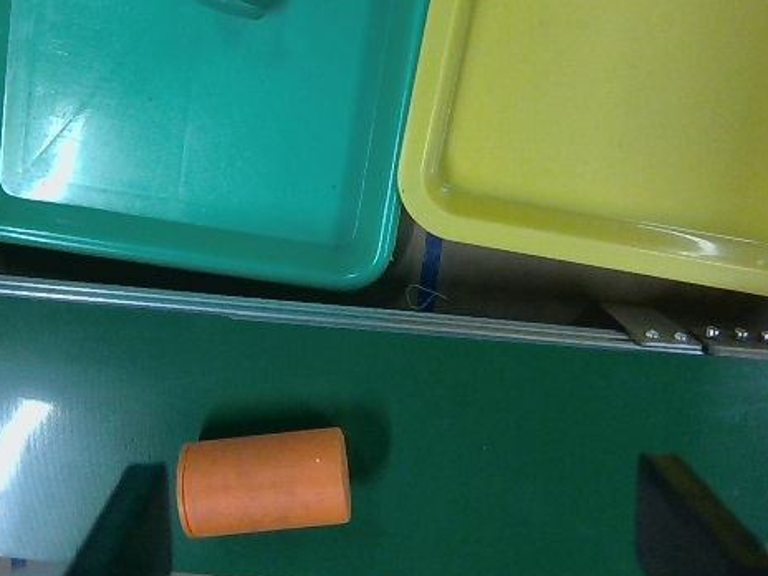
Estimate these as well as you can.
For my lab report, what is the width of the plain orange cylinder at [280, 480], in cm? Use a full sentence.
The plain orange cylinder at [280, 480] measures 4.5 cm across.
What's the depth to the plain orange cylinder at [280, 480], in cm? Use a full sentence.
The plain orange cylinder at [280, 480] sits 37.0 cm from the camera.
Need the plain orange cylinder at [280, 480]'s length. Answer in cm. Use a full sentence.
Tip to tip, the plain orange cylinder at [280, 480] measures about 8.2 cm.
